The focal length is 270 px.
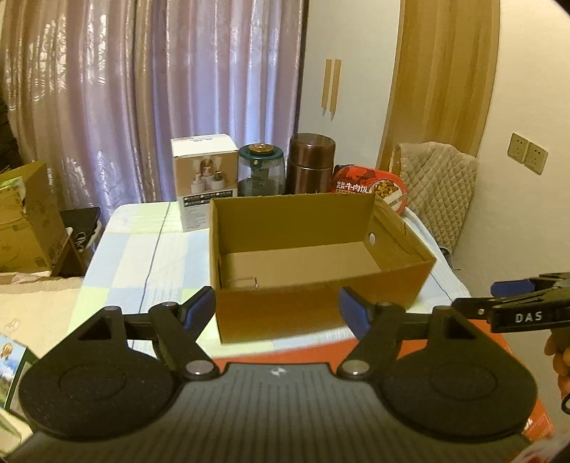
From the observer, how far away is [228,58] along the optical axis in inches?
44.65

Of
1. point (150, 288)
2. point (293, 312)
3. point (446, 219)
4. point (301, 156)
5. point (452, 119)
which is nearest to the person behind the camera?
point (293, 312)

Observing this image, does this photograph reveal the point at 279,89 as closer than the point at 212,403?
No

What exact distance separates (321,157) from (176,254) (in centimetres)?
37.0

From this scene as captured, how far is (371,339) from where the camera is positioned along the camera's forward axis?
7.4 centimetres

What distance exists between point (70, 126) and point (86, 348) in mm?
1613

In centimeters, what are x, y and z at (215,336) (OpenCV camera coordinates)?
(-9.4, 16.7, 37.0)

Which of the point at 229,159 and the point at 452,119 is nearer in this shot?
the point at 229,159

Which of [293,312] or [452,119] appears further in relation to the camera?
[452,119]

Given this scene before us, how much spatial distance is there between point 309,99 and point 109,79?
1055 mm

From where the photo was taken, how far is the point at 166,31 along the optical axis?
953 millimetres

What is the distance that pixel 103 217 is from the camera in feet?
4.781

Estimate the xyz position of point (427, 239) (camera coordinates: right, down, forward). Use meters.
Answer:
(0.387, 0.035, 0.611)

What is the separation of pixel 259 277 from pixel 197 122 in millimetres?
1136

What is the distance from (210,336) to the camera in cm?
37.1

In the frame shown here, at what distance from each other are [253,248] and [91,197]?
1.419 metres

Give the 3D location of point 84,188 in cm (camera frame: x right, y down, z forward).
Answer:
(-119.2, -23.0, 131.7)

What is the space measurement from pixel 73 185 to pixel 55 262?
2.206 feet

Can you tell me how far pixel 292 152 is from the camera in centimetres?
58.1

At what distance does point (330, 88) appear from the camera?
0.939 metres

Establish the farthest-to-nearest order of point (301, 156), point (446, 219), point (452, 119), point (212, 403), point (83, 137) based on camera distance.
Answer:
point (83, 137) > point (446, 219) > point (452, 119) > point (301, 156) > point (212, 403)

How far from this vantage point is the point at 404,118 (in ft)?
2.170

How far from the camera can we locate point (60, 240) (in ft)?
2.965
